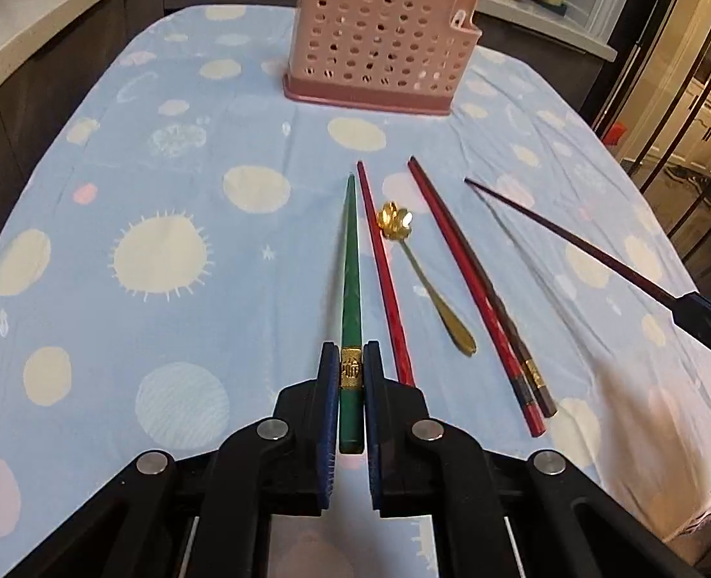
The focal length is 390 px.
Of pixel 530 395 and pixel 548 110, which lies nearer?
pixel 530 395

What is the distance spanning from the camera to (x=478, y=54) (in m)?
0.554

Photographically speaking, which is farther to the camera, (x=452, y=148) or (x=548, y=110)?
(x=548, y=110)

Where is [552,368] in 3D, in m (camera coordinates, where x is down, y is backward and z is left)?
(0.055, -0.236, -0.131)

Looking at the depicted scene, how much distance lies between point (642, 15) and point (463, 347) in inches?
49.83

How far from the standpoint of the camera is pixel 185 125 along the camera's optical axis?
29.5cm

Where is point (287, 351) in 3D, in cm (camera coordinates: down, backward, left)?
(3.4, -20.8, 3.6)

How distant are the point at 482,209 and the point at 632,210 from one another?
247 millimetres

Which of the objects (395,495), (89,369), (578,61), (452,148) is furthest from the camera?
(578,61)

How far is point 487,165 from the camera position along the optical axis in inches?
13.93

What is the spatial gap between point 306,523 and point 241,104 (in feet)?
1.118

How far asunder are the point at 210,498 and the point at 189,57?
467mm

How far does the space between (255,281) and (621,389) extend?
26.7 cm

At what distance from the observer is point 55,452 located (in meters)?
0.142

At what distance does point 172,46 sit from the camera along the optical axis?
0.384m

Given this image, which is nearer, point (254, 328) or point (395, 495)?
point (395, 495)

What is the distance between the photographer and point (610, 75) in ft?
2.972

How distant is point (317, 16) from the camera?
284 millimetres

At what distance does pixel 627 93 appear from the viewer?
87.0cm

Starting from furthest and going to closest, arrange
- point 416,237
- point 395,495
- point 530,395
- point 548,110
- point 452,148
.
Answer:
1. point 548,110
2. point 452,148
3. point 416,237
4. point 530,395
5. point 395,495

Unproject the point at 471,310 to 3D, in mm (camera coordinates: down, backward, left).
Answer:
(15, -250, -76)

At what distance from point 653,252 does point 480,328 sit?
0.285 m

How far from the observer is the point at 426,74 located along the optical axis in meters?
0.350
